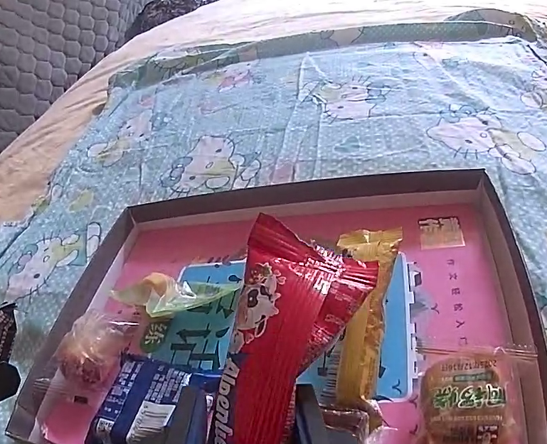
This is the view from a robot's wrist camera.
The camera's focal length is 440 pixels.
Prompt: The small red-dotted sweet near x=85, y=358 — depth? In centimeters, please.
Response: 24.2 centimeters

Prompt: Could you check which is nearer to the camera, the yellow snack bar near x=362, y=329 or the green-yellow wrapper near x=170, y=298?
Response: the yellow snack bar

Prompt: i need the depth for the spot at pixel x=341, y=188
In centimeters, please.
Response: 33.2 centimeters

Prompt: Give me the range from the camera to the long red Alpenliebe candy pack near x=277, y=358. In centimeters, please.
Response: 10.2 centimeters

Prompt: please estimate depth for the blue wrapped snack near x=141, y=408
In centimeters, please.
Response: 21.3 centimeters

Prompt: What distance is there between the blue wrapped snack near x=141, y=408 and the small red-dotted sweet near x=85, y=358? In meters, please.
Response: 0.057 meters

